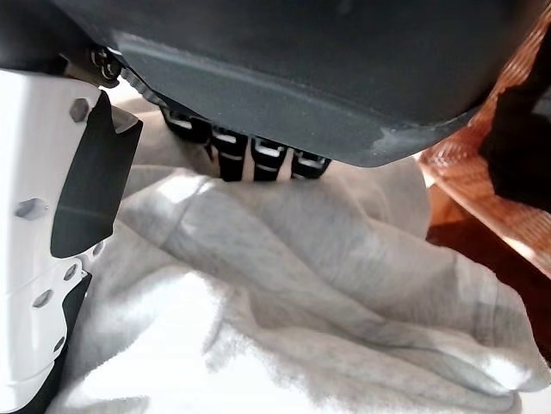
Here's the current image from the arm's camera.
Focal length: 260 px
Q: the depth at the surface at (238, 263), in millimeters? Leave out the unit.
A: 99
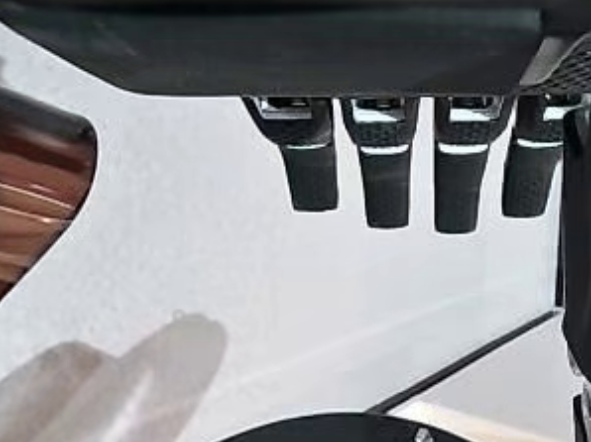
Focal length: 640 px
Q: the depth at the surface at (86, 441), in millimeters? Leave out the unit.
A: 655
